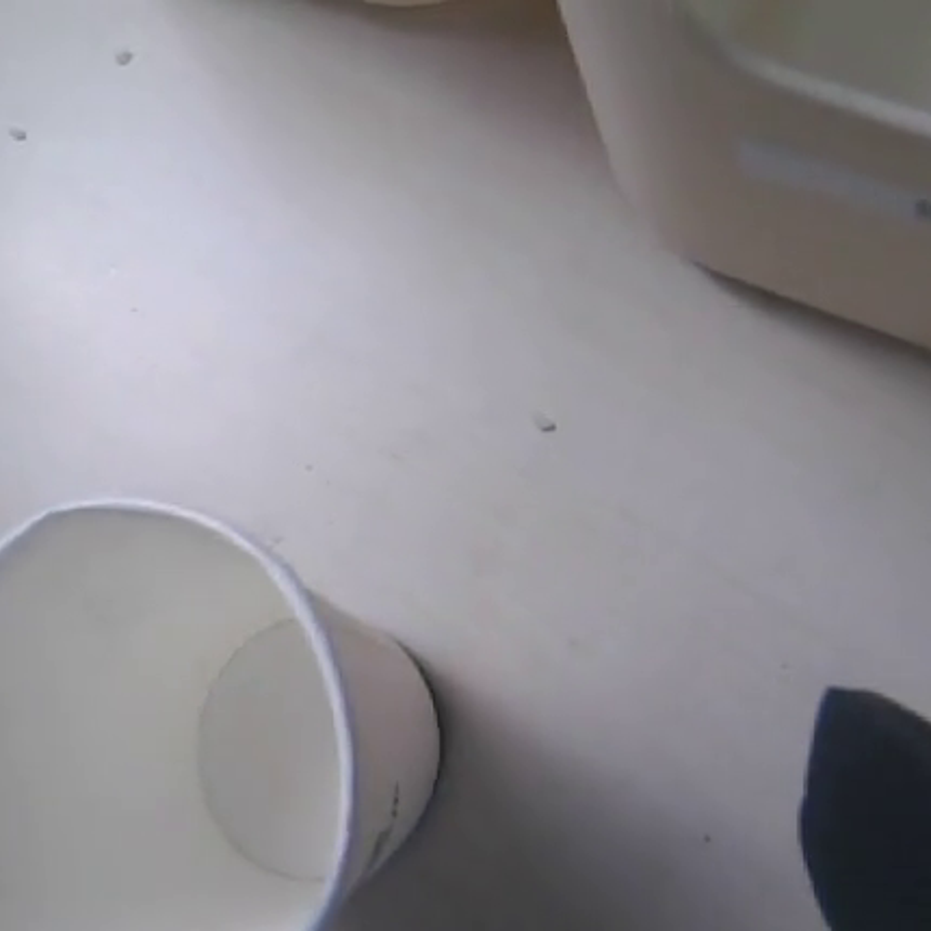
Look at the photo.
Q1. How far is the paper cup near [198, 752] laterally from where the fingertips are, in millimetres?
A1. 41 to the left

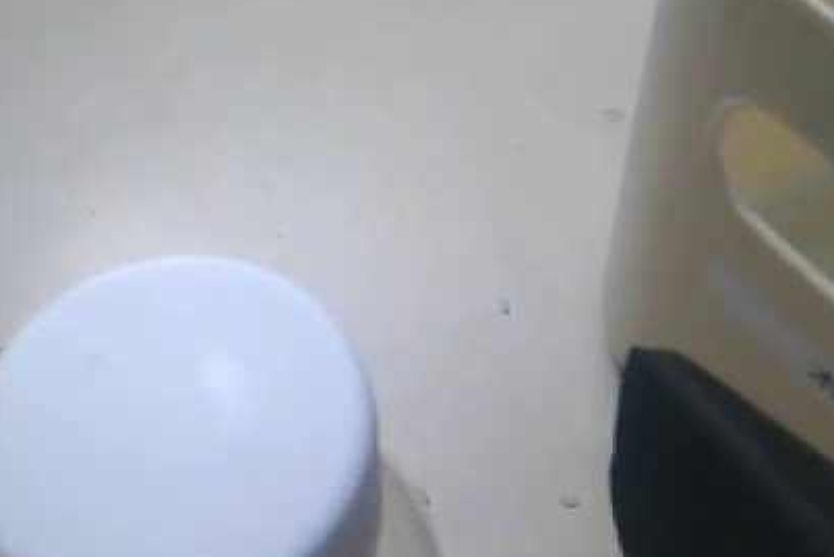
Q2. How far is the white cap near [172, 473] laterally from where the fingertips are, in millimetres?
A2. 12 to the left

